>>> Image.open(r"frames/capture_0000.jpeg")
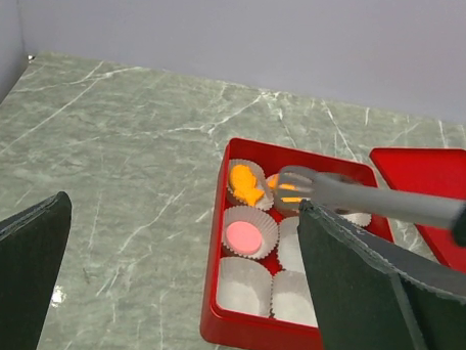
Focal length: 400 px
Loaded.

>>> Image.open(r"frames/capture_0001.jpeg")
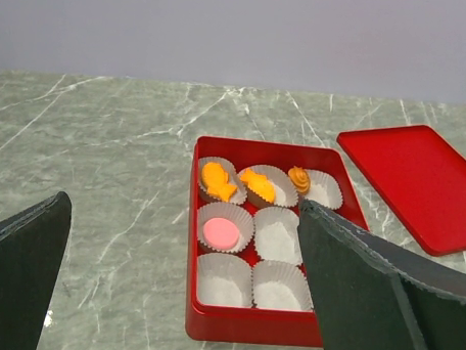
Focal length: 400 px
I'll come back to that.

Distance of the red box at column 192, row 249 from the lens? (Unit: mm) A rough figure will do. Maybe 414 millimeters.
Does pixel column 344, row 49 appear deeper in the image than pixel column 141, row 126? Yep
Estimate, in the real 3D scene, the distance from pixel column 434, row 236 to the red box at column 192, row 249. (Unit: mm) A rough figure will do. Close to 346 millimeters.
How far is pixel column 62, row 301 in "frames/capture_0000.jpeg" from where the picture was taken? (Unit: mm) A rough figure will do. 390 millimeters or so.
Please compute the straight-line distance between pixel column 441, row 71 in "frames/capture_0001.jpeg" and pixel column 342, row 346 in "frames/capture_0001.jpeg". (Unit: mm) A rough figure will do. It comes to 830 millimeters.
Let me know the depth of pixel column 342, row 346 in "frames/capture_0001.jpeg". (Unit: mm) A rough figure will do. That's 109 millimeters.
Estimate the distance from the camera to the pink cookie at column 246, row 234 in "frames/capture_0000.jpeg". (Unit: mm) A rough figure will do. Approximately 492 millimeters.
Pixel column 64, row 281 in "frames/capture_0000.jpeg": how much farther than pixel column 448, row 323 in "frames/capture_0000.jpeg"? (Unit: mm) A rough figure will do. 340 millimeters, approximately.
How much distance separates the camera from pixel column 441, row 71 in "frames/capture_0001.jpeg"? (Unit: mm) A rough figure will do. It's 806 millimeters away.
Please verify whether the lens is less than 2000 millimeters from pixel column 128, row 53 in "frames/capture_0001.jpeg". Yep
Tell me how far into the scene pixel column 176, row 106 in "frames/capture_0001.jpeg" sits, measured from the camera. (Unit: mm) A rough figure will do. About 679 millimeters from the camera.
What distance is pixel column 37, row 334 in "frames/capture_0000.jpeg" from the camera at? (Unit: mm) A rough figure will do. 118 millimeters from the camera.
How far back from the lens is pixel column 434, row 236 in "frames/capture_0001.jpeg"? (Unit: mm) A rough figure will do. The depth is 563 millimeters.
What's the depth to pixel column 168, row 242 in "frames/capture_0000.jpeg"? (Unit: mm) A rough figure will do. The camera is 469 millimeters from pixel column 168, row 242 in "frames/capture_0000.jpeg".
